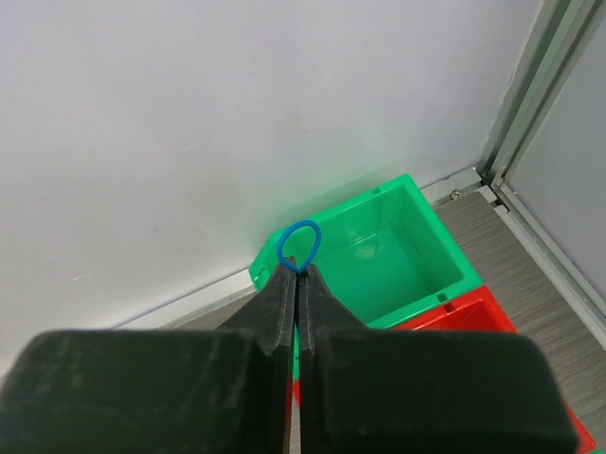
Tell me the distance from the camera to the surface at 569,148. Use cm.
34.1 centimeters
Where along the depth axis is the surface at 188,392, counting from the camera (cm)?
3.1 centimeters
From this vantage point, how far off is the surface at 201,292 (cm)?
42.1 centimeters
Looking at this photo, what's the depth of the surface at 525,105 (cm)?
35.1 centimeters
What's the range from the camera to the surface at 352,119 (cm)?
30.1 centimeters
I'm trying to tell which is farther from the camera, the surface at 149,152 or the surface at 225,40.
The surface at 149,152
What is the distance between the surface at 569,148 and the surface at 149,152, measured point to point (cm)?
36.3 centimeters
